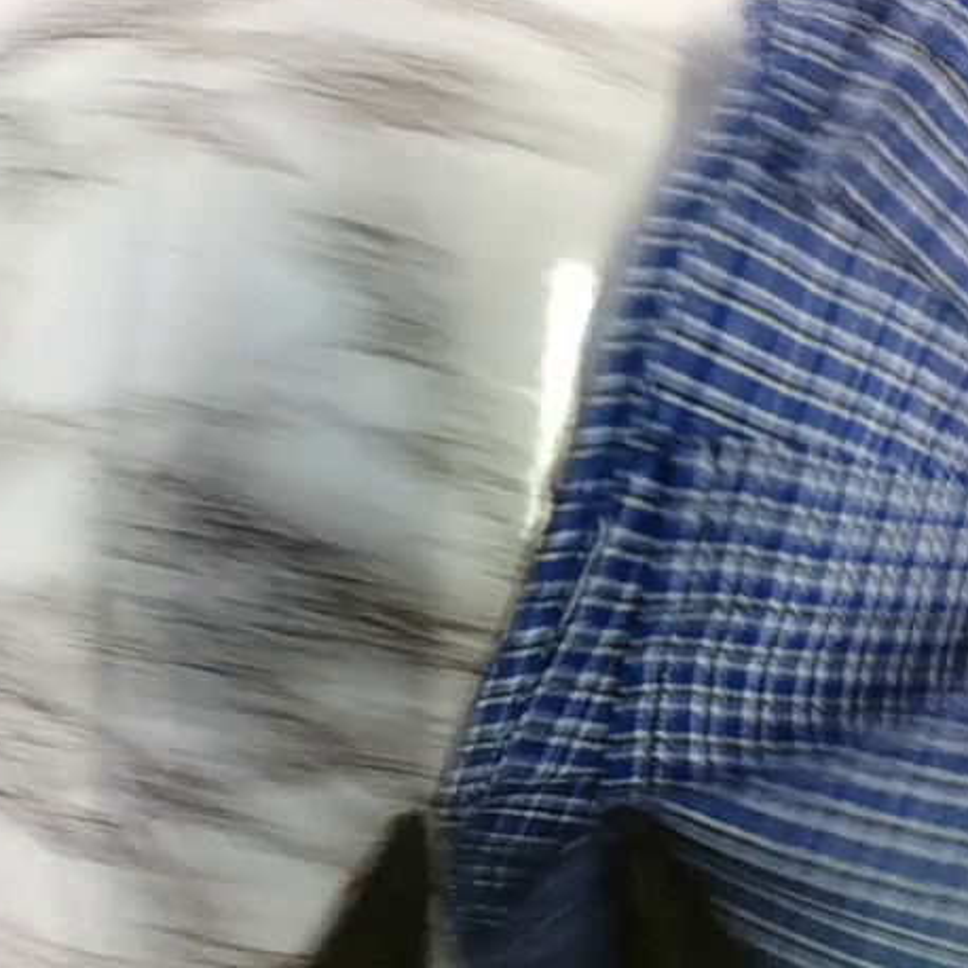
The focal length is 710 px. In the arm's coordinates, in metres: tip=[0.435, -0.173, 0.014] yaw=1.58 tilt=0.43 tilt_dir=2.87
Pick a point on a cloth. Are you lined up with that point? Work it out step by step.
Cloth: at (848, 620)
Going straight down, the gripper lands at: (527, 845)
Error right in the image ≈ 0.043 m
Error up in the image ≈ 0.033 m
Image right, in the arm's axes = (cos(yaw), sin(yaw)) = (cos(1.58), sin(1.58)) = (-0.009, 1.000)
Image up, in the arm's axes = (-sin(yaw), cos(yaw)) = (-1.000, -0.009)
Move = error right * image right + error up * image up = 0.043 * (-0.009, 1.000) + 0.033 * (-1.000, -0.009) = (-0.033, 0.043) m
Target = tip + move = (0.435, -0.173) + (-0.033, 0.043) = (0.402, -0.130) m
Length of the move = sqrt((-0.033)^2 + 0.043^2) = 0.054 m
Lined up (within 0.02 m)? 0.054 >= 0.02, so no
